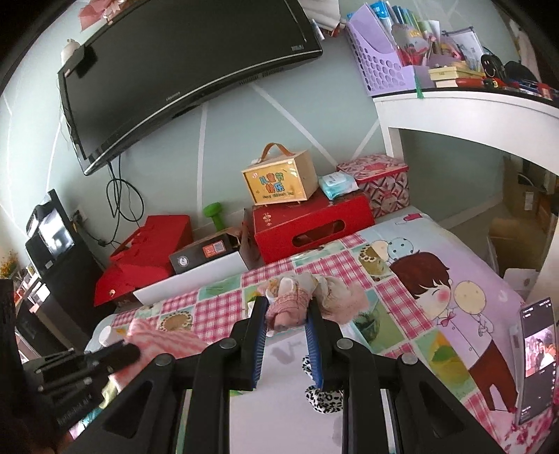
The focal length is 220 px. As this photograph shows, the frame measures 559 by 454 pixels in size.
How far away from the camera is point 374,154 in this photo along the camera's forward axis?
0.734m

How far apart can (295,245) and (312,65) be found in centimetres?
64.8

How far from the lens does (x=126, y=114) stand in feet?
1.431

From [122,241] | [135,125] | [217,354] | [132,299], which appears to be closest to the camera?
[217,354]

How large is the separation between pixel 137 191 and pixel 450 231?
5.023 feet

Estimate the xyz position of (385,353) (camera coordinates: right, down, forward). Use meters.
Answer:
(0.141, 0.147, 0.244)

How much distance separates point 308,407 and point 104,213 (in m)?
1.044

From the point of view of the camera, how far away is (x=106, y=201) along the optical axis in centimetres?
69.5

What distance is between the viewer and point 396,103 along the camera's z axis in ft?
1.578

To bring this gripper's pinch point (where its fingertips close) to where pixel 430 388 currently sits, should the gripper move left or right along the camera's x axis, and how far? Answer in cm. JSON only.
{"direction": "right", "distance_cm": 4.6}

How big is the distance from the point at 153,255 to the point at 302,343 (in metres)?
0.516

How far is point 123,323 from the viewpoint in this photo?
489 millimetres

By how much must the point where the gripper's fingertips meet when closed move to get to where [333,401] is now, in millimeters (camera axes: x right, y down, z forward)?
(54, 136, 60)

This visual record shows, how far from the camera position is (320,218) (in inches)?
22.52

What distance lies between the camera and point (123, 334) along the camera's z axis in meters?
0.449

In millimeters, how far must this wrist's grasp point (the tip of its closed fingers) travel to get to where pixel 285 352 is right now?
215

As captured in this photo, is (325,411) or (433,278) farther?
(433,278)

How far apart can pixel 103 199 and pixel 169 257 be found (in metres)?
0.561

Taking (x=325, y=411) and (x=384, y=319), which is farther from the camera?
(x=384, y=319)

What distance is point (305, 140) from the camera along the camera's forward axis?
707 millimetres

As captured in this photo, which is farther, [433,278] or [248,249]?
[248,249]

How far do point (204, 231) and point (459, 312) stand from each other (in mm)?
850

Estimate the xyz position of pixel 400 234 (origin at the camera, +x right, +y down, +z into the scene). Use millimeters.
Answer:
(259, -27, 423)

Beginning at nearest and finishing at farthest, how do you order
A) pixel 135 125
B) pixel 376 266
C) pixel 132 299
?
pixel 376 266 < pixel 135 125 < pixel 132 299

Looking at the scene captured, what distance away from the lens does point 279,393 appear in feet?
0.806

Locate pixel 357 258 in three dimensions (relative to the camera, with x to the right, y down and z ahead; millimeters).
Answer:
(152, 25, 422)

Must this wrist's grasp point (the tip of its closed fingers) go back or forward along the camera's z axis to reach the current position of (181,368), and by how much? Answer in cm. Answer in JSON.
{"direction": "back", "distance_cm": 6.6}
